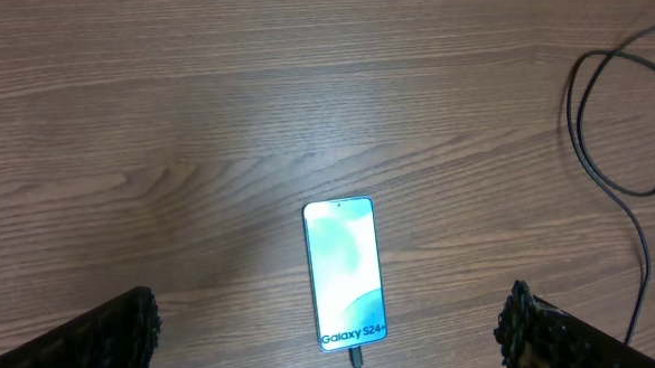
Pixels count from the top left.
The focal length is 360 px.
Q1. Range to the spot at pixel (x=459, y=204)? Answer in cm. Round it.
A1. 43 centimetres.

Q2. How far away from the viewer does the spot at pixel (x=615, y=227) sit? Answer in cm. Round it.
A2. 47 centimetres.

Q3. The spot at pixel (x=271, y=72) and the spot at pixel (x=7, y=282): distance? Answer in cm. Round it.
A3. 32 centimetres.

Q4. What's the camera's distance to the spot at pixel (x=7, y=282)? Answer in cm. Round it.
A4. 34 centimetres.

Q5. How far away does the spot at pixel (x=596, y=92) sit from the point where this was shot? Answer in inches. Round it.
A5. 18 inches.

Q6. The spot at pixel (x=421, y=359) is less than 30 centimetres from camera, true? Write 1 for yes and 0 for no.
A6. 0

